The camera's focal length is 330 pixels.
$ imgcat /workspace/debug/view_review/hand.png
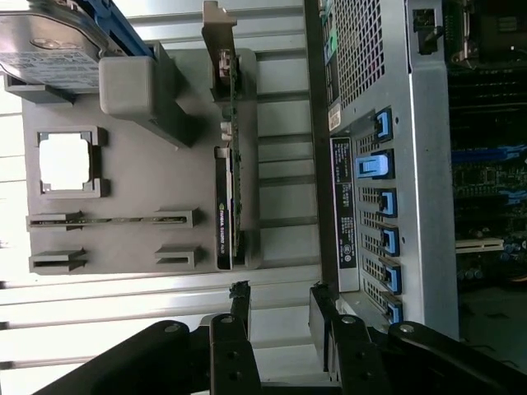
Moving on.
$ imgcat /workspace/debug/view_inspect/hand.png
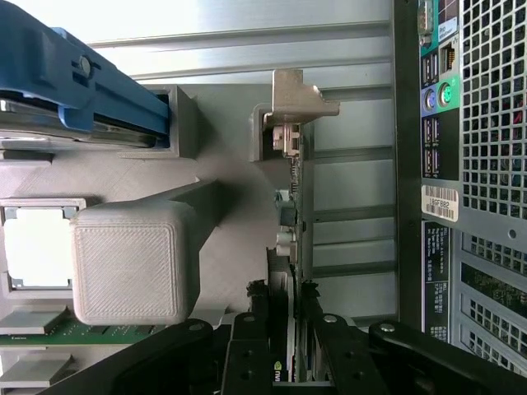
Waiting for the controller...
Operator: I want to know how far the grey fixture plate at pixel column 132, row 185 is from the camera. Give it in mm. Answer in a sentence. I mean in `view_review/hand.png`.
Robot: The camera is separated from the grey fixture plate at pixel column 132, row 185 by 307 mm.
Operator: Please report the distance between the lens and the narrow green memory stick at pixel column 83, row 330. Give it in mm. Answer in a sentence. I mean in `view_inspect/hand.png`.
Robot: The narrow green memory stick at pixel column 83, row 330 appears at a camera distance of 210 mm.
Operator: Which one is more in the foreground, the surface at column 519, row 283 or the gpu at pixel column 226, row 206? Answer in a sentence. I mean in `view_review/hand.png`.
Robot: For the surface at column 519, row 283 versus the gpu at pixel column 226, row 206, closer to the camera is the gpu at pixel column 226, row 206.
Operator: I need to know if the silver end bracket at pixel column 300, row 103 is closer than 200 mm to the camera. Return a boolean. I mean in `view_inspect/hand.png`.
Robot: true
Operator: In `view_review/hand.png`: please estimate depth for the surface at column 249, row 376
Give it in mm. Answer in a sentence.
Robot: The estimated depth of the surface at column 249, row 376 from the camera is 75 mm.
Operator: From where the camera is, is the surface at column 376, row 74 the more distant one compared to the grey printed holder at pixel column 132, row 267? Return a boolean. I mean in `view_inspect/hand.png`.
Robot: true
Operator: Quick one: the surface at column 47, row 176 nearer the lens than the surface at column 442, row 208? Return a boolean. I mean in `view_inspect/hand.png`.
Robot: false
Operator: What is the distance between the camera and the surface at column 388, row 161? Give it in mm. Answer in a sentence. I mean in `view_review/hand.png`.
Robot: From where the picture was taken, the surface at column 388, row 161 is about 169 mm away.
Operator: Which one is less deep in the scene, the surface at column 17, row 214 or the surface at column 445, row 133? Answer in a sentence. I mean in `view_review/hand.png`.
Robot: Depth-wise, of the surface at column 17, row 214 and the surface at column 445, row 133, the nearer is the surface at column 445, row 133.
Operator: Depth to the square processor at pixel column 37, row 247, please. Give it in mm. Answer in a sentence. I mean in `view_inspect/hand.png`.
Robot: The square processor at pixel column 37, row 247 is at a depth of 203 mm.
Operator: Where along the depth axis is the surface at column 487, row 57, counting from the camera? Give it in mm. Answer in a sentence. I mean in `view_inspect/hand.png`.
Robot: The z-distance from the camera to the surface at column 487, row 57 is 138 mm.
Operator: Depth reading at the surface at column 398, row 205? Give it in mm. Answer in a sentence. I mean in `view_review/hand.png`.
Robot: From the lens, the surface at column 398, row 205 is about 164 mm away.
